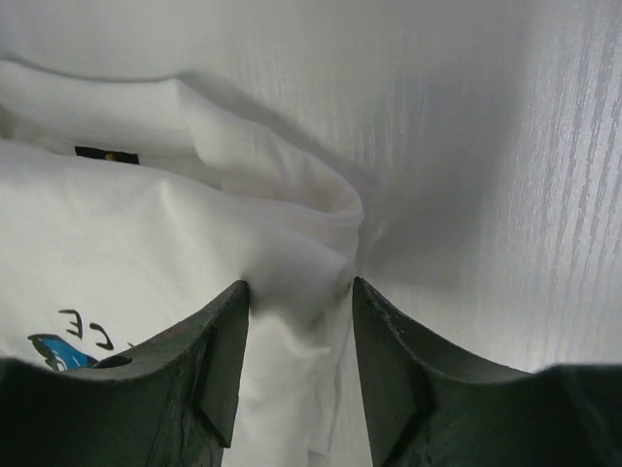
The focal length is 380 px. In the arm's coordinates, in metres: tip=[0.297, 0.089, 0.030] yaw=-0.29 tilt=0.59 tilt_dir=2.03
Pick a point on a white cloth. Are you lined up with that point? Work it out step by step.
White cloth: pixel (126, 245)
Where the gripper would land: (301, 288)
Offset right in the image ≈ -0.079 m
Offset up in the image ≈ 0.007 m
Image right, in the arm's axes = (cos(yaw), sin(yaw)) = (cos(-0.29), sin(-0.29)) = (0.958, -0.286)
Image up, in the arm's axes = (-sin(yaw), cos(yaw)) = (0.286, 0.958)
Move = offset right × image right + offset up × image up = -0.079 × (0.958, -0.286) + 0.007 × (0.286, 0.958) = (-0.074, 0.029) m
Target = tip + move = (0.297, 0.089) + (-0.074, 0.029) = (0.223, 0.118) m
Distance to move = √((-0.074)² + 0.029²) = 0.079 m
Lined up (within 0.02 m)? 0.079 ≥ 0.02, so no
